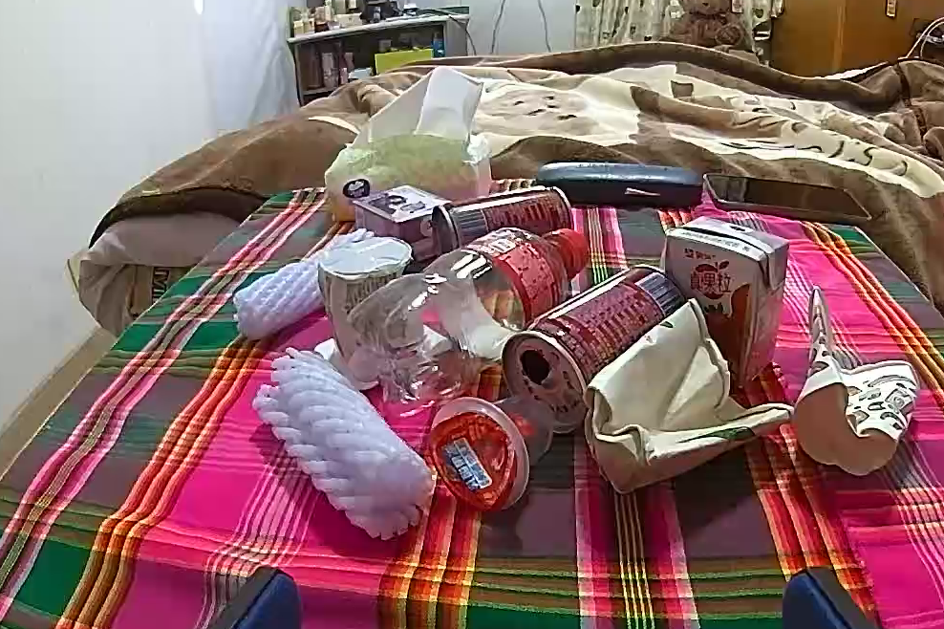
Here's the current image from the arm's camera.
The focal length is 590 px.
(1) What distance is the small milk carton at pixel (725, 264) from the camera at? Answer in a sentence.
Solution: The depth at the small milk carton at pixel (725, 264) is 9.8 inches.
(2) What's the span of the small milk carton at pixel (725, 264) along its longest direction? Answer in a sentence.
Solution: The physical length of the small milk carton at pixel (725, 264) comes to roughly 2.7 inches.
